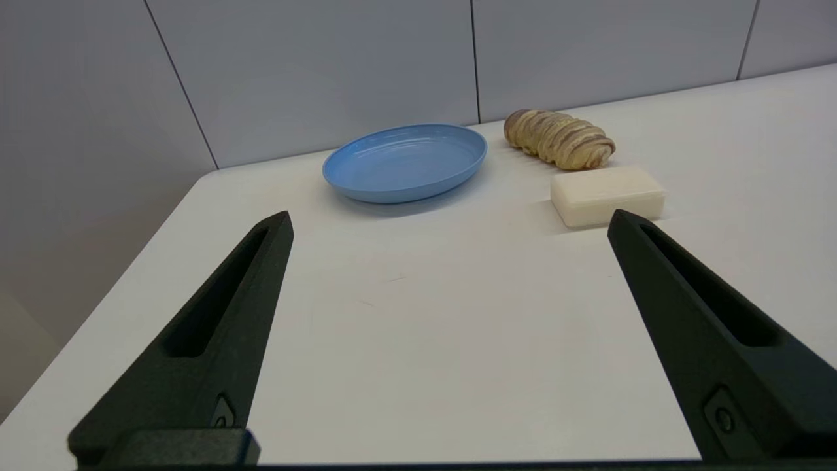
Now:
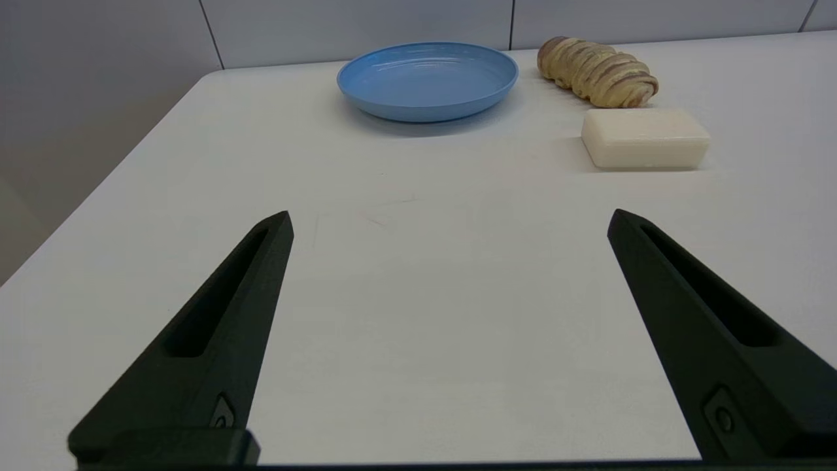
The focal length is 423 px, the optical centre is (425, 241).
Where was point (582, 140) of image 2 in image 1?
[551, 202]
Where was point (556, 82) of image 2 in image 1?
[523, 150]
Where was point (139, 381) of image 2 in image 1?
on the gripper
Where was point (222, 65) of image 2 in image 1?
[217, 166]
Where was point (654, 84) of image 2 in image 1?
[610, 144]
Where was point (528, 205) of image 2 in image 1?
[507, 271]
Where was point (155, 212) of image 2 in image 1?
[159, 315]
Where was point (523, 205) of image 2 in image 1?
[503, 272]
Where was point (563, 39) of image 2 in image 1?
[525, 112]
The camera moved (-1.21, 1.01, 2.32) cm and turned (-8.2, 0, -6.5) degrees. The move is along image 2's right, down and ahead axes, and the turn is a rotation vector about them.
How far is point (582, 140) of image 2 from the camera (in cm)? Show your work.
In image 1: (551, 202)
Lens distortion: small
Corrected for the turn = (551, 202) rotated by (8.2, 0, 6.5) degrees = (561, 155)
Disparity in x = 561 - 582 = -21 px
Pixels from centre = 561 - 425 = 136 px
Depth = (focal length * move right - pixels from centre * move ahead) / disparity = (423 * (-1.21) - 136 * 2.32) / (-21) = (-511.83 - 315.52) / (-21) = -827.35 / (-21) = 39.4 cm
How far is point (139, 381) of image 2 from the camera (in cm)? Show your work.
In image 1: it moves with the camera, so can't triangulate
Depth by eye ≈ 6.7 cm
